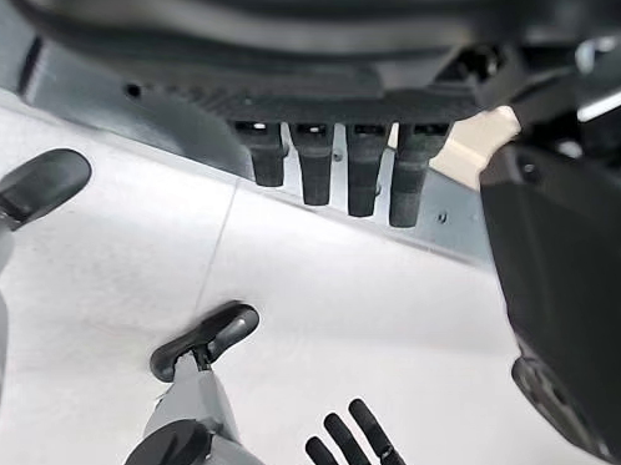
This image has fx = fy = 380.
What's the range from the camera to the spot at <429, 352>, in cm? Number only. 95.7
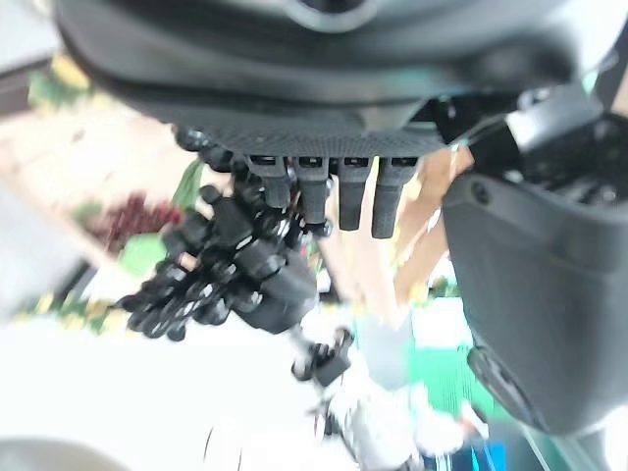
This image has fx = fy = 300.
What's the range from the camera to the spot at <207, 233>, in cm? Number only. 23.7
